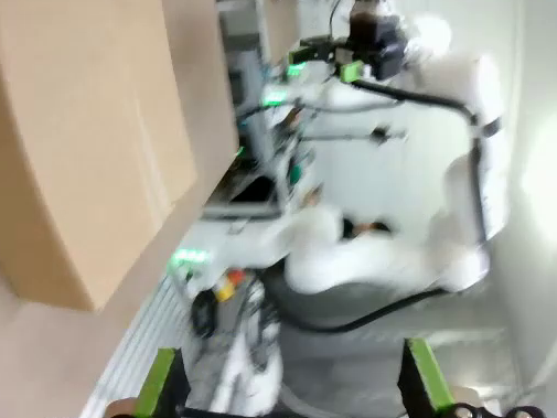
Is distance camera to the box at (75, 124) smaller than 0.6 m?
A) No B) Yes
B
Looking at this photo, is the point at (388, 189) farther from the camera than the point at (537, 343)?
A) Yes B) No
A
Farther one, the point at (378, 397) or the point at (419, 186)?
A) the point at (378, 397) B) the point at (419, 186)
B
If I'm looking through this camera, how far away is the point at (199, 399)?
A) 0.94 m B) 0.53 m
A
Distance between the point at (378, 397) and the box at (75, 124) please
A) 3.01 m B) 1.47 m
A
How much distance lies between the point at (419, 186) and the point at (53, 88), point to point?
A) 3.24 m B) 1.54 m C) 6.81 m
A
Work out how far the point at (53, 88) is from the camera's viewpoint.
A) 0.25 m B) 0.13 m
A
